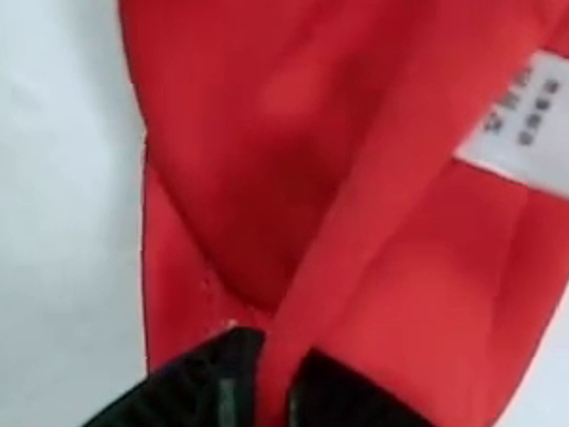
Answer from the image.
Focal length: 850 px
Q1. Guess how far the surface at (x=211, y=63) is from the lens. Roughly is fine.
A1. Looks like 14 centimetres.

Q2. What's the z-distance of the surface at (x=349, y=403) from the camera? Roughly is fine.
A2. The depth is 12 centimetres.

Q3. Is it the surface at (x=65, y=86) or the surface at (x=258, y=418) that's farther from the camera?
A3. Probably the surface at (x=65, y=86).

Q4. For this image, determine the depth of the surface at (x=275, y=139). Roughly is fine.
A4. Maybe 14 centimetres.

Q5. What distance separates the surface at (x=349, y=403) from the surface at (x=275, y=139)? Roughly is fine.
A5. Roughly 5 centimetres.

Q6. Would you say the surface at (x=484, y=363) lies more than 20 centimetres from where the camera is?
A6. no

